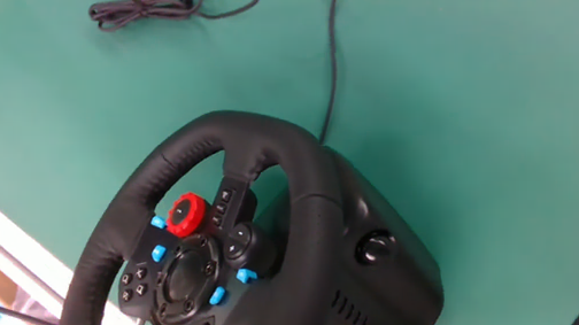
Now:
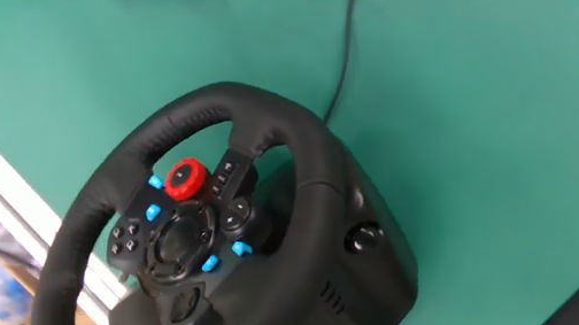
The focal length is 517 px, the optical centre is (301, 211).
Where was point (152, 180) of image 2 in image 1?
[154, 221]
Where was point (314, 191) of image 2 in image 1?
[308, 203]
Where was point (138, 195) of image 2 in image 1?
[142, 238]
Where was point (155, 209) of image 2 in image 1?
[160, 249]
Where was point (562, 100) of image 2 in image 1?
[564, 76]
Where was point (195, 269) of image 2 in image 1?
[204, 303]
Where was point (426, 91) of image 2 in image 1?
[421, 90]
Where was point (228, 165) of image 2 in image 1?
[225, 194]
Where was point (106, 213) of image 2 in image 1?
[115, 261]
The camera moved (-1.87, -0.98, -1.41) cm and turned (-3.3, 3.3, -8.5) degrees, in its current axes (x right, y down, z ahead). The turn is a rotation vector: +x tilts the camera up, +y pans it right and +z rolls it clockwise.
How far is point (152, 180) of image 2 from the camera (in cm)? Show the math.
Match in image 1: (154, 221)
Lens distortion: small
With the camera's turn undone = (154, 221) rotated by (3.3, -3.3, 8.5) degrees = (123, 167)
Parallax in x = 123 − 152 = -29 px
Pixels from centre = 123 − 301 = -178 px
Depth = (focal length × move right − pixels from centre × move ahead) / parallax = (517 × (-1.87) − (-178) × (-1.41)) / (-29) = (-966.79 − 250.98) / (-29) = -1217.77 / (-29) = 42.0 cm
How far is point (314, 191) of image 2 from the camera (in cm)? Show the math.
Match in image 1: (308, 203)
Lens distortion: small
With the camera's turn undone = (308, 203) rotated by (3.3, -3.3, 8.5) degrees = (282, 172)
Parallax in x = 282 − 314 = -32 px
Pixels from centre = 282 − 301 = -19 px
Depth = (focal length × move right − pixels from centre × move ahead) / parallax = (517 × (-1.87) − (-19) × (-1.41)) / (-32) = (-966.79 − 26.79) / (-32) = -993.58 / (-32) = 31.0 cm
